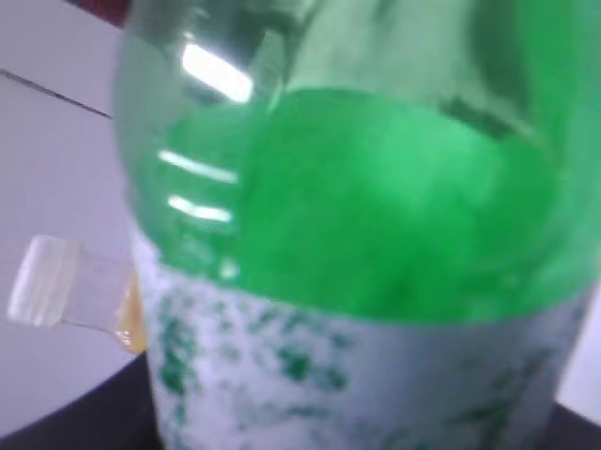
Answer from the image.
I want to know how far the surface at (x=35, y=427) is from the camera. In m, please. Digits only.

0.065

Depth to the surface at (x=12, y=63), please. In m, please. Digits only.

0.334

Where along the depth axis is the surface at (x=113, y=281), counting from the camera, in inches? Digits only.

8.5

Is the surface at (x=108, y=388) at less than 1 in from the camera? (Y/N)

N.

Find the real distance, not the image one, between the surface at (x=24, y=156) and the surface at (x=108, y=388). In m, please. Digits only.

0.343

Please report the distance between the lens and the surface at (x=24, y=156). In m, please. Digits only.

0.359

